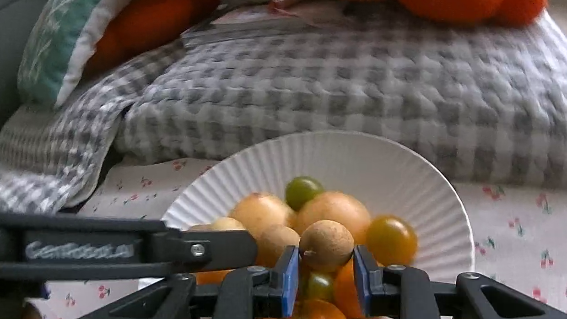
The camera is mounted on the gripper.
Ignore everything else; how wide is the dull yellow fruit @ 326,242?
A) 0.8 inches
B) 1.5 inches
A
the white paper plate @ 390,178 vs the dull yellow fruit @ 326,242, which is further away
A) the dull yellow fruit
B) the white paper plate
B
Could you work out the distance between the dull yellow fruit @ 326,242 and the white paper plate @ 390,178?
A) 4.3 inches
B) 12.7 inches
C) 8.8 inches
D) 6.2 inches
A
